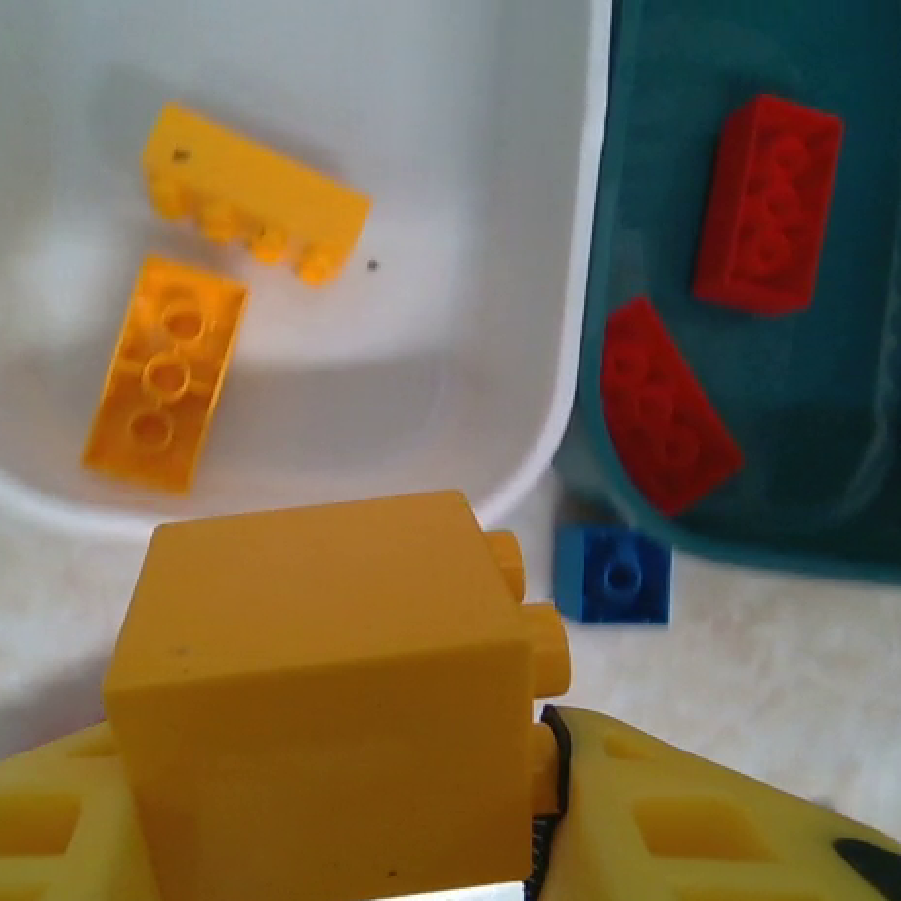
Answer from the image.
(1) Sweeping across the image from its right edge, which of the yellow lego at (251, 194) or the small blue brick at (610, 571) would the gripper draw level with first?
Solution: The small blue brick
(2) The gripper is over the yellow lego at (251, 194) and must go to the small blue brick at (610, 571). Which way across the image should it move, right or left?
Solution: Right
